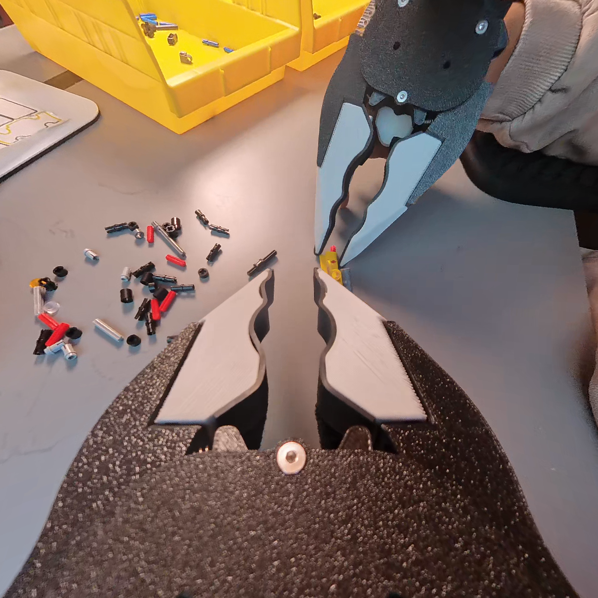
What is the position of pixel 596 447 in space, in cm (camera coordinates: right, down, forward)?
(19.2, 9.6, 16.2)

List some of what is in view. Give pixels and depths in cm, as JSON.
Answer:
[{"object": "sleeve", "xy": [533, 81], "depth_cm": 18.5}]

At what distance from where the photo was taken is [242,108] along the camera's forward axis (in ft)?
1.009

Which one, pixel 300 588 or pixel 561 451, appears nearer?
pixel 300 588

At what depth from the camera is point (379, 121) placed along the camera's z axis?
0.179 meters

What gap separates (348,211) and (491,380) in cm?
17.9

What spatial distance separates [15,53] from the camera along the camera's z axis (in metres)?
0.318

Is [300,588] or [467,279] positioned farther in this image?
[467,279]

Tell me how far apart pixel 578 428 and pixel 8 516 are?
0.331m

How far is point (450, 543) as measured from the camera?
41 millimetres

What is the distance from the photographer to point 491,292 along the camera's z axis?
0.695ft

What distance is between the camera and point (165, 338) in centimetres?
17.1

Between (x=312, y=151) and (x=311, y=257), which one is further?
(x=312, y=151)

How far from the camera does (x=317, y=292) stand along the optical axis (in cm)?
13.3

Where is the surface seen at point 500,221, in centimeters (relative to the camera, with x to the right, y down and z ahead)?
(20.4, -7.8, 25.3)

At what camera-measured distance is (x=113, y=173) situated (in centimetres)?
23.8

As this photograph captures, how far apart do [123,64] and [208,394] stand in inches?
12.75

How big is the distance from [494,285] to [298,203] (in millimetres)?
188
